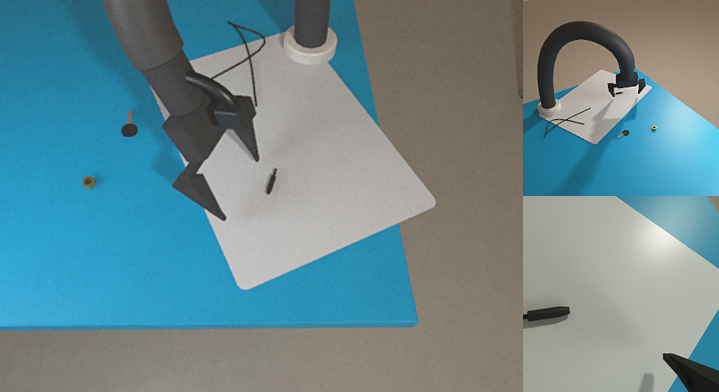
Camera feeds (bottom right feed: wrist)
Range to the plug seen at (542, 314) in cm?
approximately 12.5 cm
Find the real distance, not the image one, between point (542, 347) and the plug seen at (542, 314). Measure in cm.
approximately 2.3 cm
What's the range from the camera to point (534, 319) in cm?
approximately 12.4 cm
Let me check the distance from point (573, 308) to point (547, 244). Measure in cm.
approximately 5.9 cm
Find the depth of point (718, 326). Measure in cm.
approximately 16.1 cm
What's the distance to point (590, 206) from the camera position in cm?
approximately 17.0 cm
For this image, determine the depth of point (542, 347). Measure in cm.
approximately 12.5 cm
